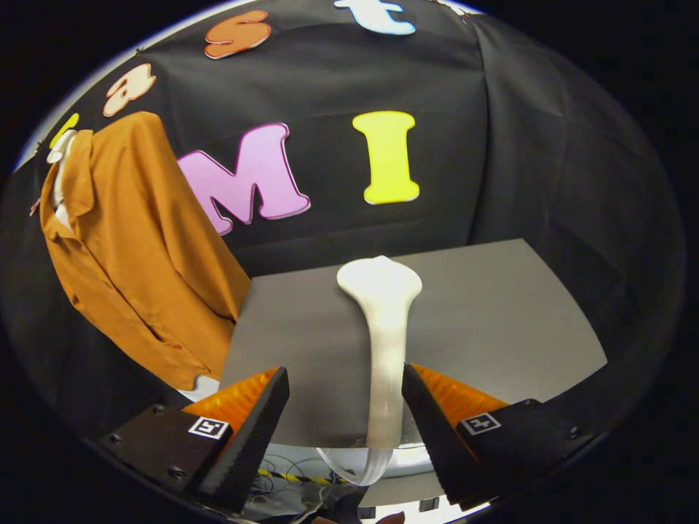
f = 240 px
[request] From the camera's point of view, is pixel (392, 275) more than 0.19 metres away? True or false?
[reply] True.
[request] From the camera's point of view, is the orange shirt at pixel (143, 247) more than 0.1 metres away? True or false?
[reply] True.
[request] From the camera's point of view, is the white garment steamer at pixel (384, 320) more than 0.6 metres away? True or false?
[reply] False.
[request] From the camera's point of view, is the grey table at pixel (499, 320) more than 0.35 metres away? True or false?
[reply] False.
[request] From the camera's point of view, is pixel (185, 266) more than 0.19 metres away? True or false?
[reply] True.
[request] From the camera's point of view, is pixel (309, 392) more than 0.4 metres away? True or false?
[reply] False.
[request] Which is at a greater distance from the camera, pixel (175, 198) or pixel (354, 241)?
[reply] Pixel (354, 241).
[request] How far is the white garment steamer at pixel (384, 320) located from the grey table at pixel (499, 320)?
[reply] Approx. 0.155 metres.
